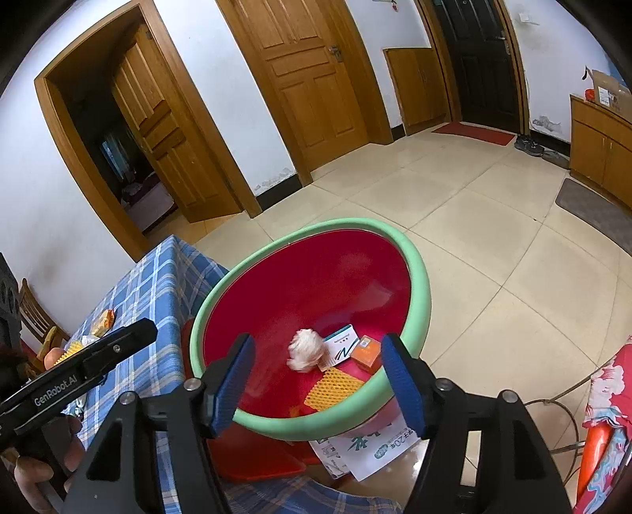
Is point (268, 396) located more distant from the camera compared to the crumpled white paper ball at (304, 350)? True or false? False
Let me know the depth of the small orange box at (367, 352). 364 millimeters
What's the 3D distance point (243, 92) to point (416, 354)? 1668 millimeters
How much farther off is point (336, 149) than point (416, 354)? 1761 millimeters
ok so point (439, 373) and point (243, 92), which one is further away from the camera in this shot Point (243, 92)
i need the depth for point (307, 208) 1484 millimeters
